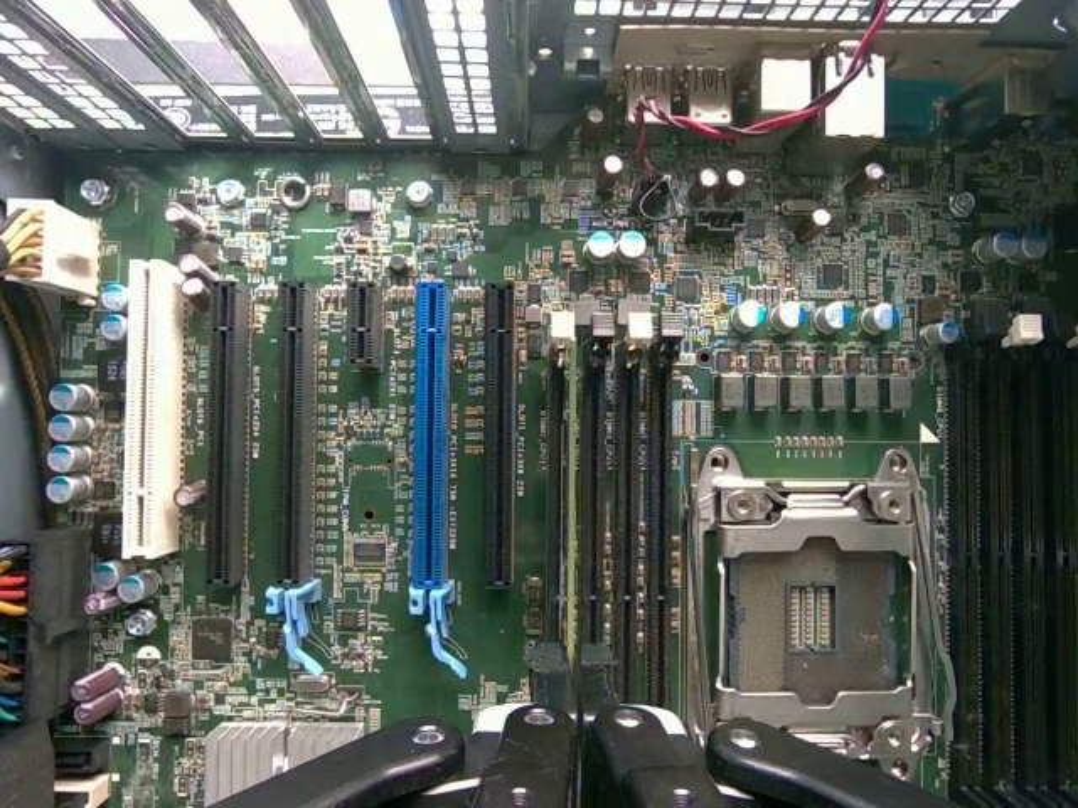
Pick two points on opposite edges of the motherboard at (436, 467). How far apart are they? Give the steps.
True size ≈ 27.4 cm
Edge pixels: (59, 475), (951, 458)
Size in the image = √((951 − 59)² + (475 − 458)²) = 892 px
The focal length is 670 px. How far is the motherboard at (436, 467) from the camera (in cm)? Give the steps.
Distance = focal length × true size / size in the image = 670 × 27.4 / 892 = 20.6 cm
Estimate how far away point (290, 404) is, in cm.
20.0
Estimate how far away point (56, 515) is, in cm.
20.0
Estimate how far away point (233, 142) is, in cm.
20.1
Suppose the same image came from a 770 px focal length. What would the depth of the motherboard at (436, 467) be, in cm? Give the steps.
Distance = focal length × true size / size in the image = 770 × 27.4 / 892 = 23.7 cm
